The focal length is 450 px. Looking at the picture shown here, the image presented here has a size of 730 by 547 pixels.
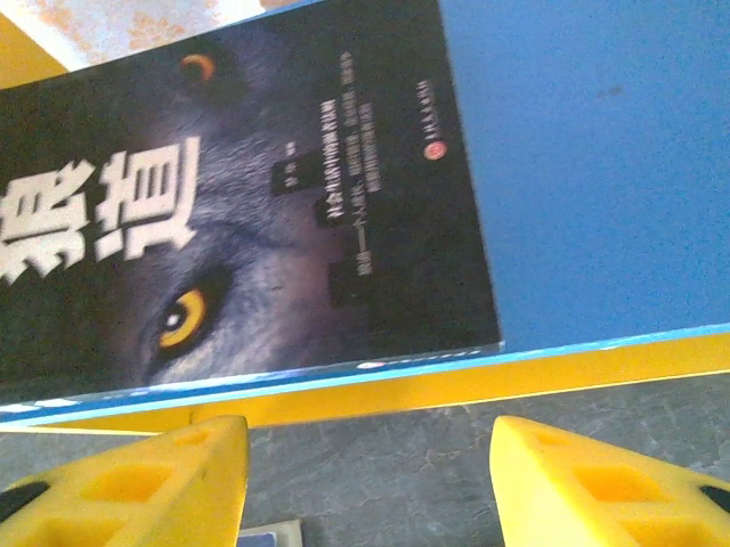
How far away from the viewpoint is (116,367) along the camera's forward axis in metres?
0.15

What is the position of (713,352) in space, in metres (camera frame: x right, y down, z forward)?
(0.188, 0.045, 0.241)

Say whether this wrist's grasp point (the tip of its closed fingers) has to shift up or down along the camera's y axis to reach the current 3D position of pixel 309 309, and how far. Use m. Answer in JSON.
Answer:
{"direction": "up", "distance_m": 0.023}

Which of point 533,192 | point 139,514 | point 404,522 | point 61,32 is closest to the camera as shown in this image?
point 139,514

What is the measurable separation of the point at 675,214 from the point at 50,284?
0.22 m

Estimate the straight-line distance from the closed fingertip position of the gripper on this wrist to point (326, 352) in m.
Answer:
0.04

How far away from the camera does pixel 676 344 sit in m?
0.25

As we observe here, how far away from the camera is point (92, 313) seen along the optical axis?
0.16 m

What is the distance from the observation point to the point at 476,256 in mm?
129

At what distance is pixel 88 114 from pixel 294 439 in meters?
0.22

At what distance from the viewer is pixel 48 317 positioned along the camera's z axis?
0.534 feet

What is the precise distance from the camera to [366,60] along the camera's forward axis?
0.536ft

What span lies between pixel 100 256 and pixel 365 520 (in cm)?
21.0

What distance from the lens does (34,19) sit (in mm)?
417

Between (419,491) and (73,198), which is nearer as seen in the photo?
(73,198)

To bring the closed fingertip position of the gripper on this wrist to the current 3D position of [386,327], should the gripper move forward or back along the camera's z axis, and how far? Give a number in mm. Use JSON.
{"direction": "forward", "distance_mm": 36}

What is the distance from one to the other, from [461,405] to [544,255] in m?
0.15

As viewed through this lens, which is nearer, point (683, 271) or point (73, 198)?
point (683, 271)

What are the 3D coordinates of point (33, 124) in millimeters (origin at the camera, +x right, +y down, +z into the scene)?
(-151, -65, 198)

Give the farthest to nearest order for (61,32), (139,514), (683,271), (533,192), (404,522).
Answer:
(61,32) > (404,522) > (533,192) > (683,271) > (139,514)

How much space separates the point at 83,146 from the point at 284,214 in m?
0.10

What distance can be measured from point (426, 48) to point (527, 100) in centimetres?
4.8

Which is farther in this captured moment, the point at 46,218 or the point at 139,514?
the point at 46,218

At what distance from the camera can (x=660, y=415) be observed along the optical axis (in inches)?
9.70

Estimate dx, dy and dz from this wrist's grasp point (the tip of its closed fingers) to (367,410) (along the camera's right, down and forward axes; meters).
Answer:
(-0.002, 0.054, 0.187)

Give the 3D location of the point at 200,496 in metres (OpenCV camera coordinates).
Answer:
(-0.026, 0.035, 0.069)

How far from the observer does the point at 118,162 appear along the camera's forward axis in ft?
0.59
